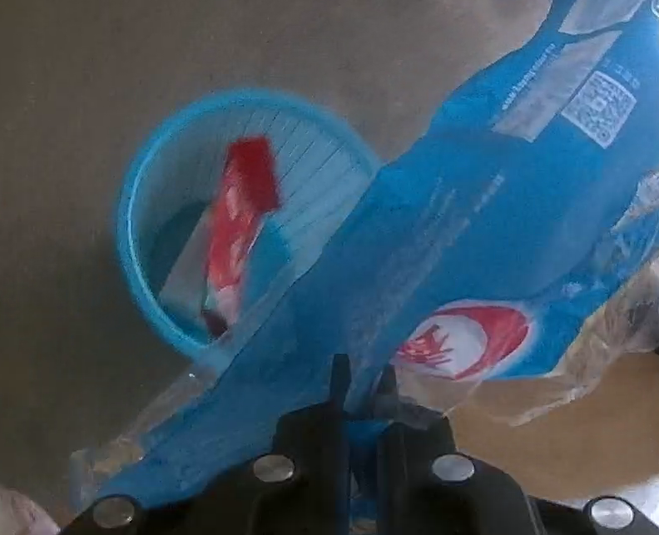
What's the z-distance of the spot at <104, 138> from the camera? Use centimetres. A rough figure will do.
58 centimetres.

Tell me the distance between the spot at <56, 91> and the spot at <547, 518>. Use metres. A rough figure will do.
0.69 metres.

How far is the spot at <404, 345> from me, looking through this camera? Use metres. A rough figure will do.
0.11 metres.

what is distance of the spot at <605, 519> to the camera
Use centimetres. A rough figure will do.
6 centimetres.

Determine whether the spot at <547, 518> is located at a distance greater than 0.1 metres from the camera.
No.

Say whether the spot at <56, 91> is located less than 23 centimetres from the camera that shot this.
No.

